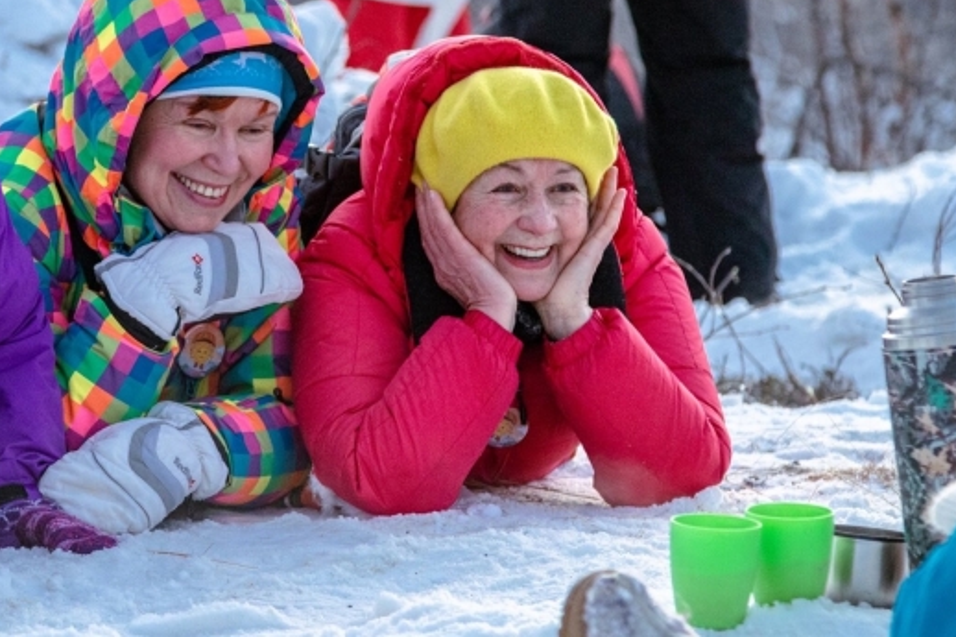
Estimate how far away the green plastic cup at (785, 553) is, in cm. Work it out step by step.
Opposite edges: (788, 502), (788, 602)
Actual size ≈ 14.2 cm
Size in pixels = 602 − 502 = 100 px
Focal length ≈ 3340 px
Depth = focal length × actual size ÷ size in pixels = 3340 × 14.2 ÷ 100 = 474.3 cm
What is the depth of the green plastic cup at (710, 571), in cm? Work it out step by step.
Opposite edges: (715, 513), (715, 630)
Actual size ≈ 15.9 cm
Size in pixels = 630 − 513 = 117 px
Depth = focal length × actual size ÷ size in pixels = 3340 × 15.9 ÷ 117 = 453.9 cm
